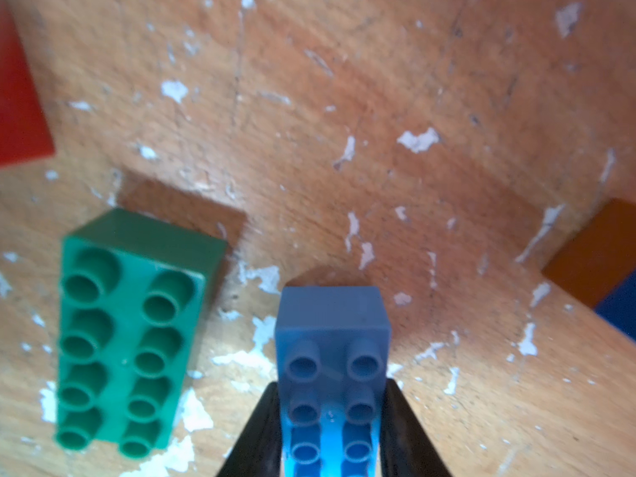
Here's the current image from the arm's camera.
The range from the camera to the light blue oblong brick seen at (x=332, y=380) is 8.0 cm.
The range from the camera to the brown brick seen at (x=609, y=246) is 8.1 cm.
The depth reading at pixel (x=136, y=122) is 7.3 cm.
